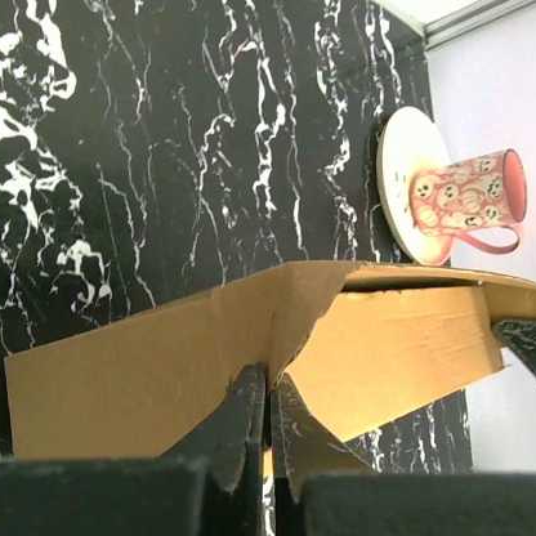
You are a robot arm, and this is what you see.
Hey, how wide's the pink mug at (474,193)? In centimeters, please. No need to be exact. About 13 cm across.
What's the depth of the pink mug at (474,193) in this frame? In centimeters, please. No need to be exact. 58 cm, roughly.
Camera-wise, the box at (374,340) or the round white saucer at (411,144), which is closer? The box sits closer.
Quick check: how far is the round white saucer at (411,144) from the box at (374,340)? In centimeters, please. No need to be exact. approx 52 cm
